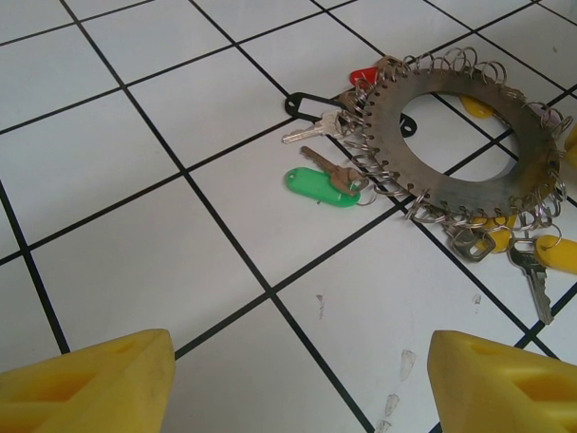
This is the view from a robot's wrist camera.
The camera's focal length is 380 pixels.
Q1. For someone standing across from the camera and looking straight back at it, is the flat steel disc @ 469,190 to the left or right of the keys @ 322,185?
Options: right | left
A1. left

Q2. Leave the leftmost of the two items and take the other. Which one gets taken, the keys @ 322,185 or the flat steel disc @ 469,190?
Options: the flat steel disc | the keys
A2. the flat steel disc

